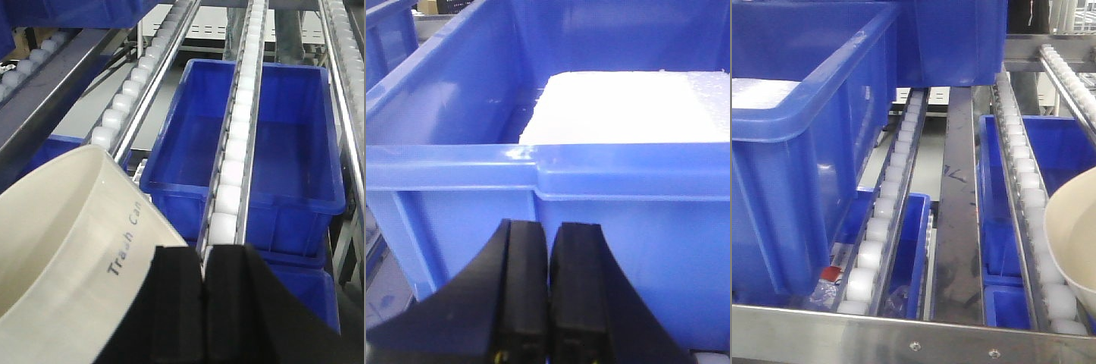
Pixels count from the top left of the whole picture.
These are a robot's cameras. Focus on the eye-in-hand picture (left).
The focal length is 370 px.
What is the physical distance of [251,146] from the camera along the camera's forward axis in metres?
0.41

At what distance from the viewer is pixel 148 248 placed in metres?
0.21

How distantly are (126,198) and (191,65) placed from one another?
33.20 inches

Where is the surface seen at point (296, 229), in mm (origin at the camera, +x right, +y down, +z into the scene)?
(207, 86, 672)

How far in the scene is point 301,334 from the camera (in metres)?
0.07

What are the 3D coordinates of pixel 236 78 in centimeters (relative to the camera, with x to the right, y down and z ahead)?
(7.6, -14.6, 52.3)

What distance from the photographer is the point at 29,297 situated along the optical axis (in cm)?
15.2

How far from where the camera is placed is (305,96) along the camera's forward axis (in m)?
0.98

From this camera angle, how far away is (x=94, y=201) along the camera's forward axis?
0.617 ft

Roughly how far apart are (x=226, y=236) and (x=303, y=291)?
0.48 metres

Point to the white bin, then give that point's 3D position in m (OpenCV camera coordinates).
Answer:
(60,251), at (-0.052, 0.030, 0.166)

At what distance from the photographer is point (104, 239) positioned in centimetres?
18.3

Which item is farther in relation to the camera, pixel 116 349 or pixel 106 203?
pixel 106 203

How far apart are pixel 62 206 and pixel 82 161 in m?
0.04

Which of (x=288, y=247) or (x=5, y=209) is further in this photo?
(x=288, y=247)

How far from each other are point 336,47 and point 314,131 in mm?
322

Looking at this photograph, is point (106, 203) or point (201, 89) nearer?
point (106, 203)

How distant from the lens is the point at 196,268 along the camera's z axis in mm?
101
